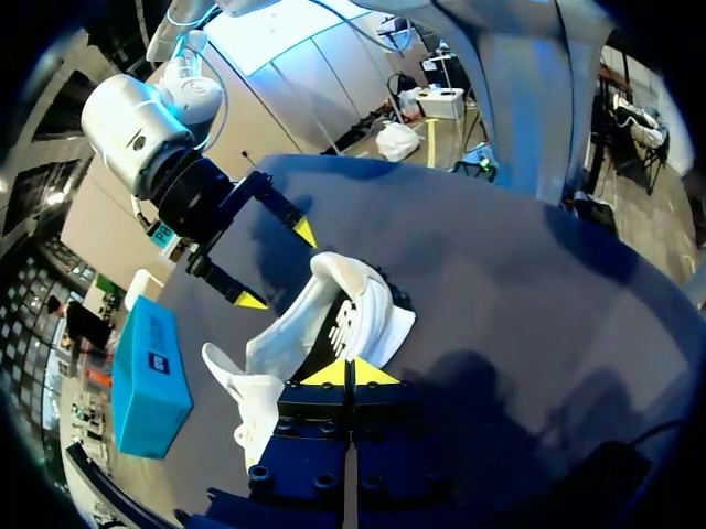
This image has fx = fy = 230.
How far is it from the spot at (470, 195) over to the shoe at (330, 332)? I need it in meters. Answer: That's roughly 0.268 meters.
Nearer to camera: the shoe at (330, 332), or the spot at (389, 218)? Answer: The shoe at (330, 332), by the look of it.
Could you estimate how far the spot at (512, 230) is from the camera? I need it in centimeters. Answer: The depth is 24.0 centimeters.
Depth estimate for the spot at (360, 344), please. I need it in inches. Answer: The spot at (360, 344) sits about 6.9 inches away.
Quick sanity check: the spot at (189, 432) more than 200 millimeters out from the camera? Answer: yes
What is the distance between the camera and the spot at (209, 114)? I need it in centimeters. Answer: 23.0 centimeters or so.
